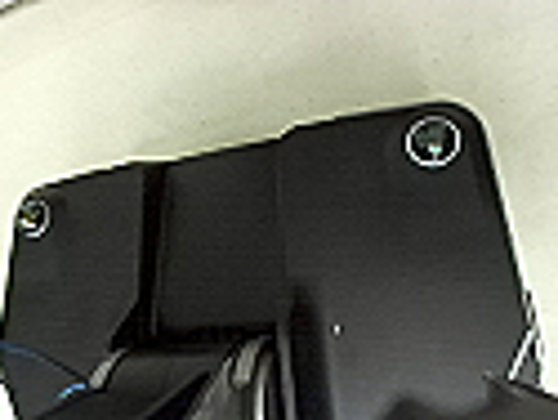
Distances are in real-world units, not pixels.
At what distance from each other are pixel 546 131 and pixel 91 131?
35.46 inches

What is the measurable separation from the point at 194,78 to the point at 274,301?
1.916 ft

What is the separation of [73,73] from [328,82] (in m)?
0.61

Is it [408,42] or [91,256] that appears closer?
[91,256]

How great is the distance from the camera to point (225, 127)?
82.0 centimetres

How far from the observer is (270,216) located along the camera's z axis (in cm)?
49.3

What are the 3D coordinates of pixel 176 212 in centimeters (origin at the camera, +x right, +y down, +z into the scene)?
(-13.8, 0.3, 55.1)

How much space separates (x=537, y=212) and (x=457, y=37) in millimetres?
330

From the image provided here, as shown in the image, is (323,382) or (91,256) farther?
(91,256)

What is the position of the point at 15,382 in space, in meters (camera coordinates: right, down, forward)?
(-0.339, 0.223, 0.532)

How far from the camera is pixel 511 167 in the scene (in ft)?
2.08

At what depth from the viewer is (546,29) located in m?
0.65

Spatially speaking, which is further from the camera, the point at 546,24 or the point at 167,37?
the point at 167,37

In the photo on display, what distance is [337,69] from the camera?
76.2 cm

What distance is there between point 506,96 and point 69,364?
75.4 cm

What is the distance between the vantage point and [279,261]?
46.9cm

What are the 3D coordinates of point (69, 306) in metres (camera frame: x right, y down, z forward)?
(-0.268, 0.123, 0.527)

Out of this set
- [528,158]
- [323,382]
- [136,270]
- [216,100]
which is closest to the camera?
[323,382]

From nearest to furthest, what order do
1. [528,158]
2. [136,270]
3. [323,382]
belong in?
[323,382] < [136,270] < [528,158]

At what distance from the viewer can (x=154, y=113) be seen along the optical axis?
0.88 m

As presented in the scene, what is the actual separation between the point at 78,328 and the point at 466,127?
0.51 metres

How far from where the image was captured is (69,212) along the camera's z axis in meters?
0.57

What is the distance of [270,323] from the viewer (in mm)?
448
